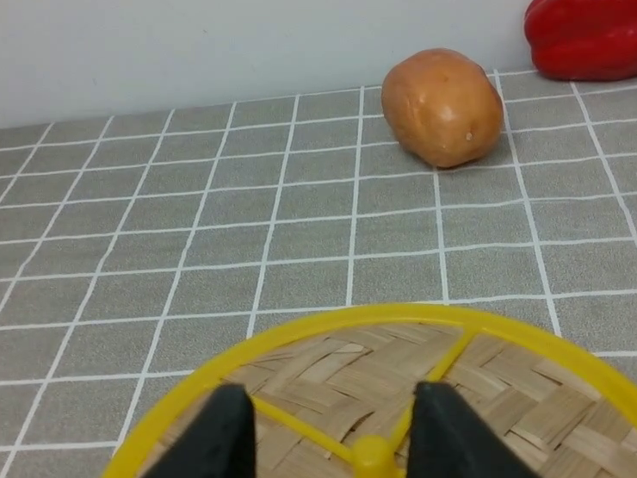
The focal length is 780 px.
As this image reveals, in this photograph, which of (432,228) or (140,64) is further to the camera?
(140,64)

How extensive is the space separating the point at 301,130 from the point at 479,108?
12.6 cm

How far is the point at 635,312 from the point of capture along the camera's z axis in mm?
320

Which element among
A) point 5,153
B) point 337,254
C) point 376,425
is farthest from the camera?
point 5,153

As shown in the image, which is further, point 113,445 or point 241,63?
point 241,63

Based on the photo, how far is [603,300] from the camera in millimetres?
328

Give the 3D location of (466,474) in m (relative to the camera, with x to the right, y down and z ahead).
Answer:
(0.017, 0.026, 0.087)

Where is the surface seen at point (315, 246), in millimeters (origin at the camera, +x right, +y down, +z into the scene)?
(-1, 4, 381)

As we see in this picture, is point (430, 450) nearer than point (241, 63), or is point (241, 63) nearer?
point (430, 450)

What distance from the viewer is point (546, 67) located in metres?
0.493

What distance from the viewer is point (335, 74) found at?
0.527 metres

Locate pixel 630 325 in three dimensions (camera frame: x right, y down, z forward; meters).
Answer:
(0.125, 0.035, 0.314)

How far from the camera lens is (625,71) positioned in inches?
18.80

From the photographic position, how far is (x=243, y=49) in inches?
20.30

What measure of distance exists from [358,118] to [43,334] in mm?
235

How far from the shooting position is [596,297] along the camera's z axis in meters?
0.331

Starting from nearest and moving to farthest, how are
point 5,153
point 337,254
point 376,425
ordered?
point 376,425, point 337,254, point 5,153

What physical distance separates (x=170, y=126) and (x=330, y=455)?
0.308 metres

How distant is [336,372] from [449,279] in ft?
0.284

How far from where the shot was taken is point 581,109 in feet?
1.523

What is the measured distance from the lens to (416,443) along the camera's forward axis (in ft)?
0.351

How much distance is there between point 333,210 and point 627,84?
0.213 meters

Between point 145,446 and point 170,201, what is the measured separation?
18.6 centimetres
